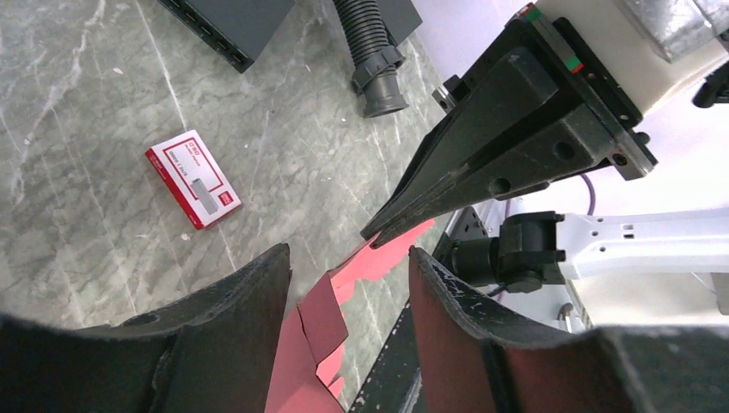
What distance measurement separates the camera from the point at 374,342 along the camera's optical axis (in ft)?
1.297

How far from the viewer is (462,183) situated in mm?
171

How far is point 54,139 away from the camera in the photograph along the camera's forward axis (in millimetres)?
236

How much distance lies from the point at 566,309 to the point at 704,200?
0.321 metres

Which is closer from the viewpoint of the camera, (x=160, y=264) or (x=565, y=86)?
(x=565, y=86)

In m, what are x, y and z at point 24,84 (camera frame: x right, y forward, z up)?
(-0.213, 0.231, 0.078)

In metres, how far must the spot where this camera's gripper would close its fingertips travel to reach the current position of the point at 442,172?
0.060

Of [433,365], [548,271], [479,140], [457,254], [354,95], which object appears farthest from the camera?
[457,254]

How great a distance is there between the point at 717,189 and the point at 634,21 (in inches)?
25.81

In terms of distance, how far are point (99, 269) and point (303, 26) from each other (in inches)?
12.53

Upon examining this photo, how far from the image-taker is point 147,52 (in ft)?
0.944

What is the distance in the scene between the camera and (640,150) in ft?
0.457

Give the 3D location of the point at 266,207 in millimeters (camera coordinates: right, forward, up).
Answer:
(-87, 335, 1)

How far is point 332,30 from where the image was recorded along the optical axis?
1.467ft

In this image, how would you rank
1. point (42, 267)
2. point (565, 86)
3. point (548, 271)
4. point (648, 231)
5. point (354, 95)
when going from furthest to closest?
1. point (354, 95)
2. point (548, 271)
3. point (648, 231)
4. point (42, 267)
5. point (565, 86)

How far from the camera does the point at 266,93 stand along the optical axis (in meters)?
0.359

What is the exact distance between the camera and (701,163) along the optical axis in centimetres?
55.9

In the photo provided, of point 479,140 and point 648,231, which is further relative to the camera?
point 648,231

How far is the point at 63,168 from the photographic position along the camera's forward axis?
0.236m

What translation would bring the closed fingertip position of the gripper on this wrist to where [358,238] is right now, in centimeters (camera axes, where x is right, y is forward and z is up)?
(0.1, 26.0, -1.5)

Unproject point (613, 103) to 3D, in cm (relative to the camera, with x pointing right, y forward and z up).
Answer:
(9.2, 13.6, 3.9)

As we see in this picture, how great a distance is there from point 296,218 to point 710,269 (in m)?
0.399

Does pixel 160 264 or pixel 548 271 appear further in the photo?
pixel 548 271

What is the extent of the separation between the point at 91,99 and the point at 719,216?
53.5 centimetres

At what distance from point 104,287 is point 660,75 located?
0.306 metres

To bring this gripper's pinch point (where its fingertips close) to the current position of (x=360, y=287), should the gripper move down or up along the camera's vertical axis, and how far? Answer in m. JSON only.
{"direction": "down", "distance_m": 0.067}

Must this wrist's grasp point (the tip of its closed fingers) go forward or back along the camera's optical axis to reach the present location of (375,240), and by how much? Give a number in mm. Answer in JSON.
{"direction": "forward", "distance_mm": 52}
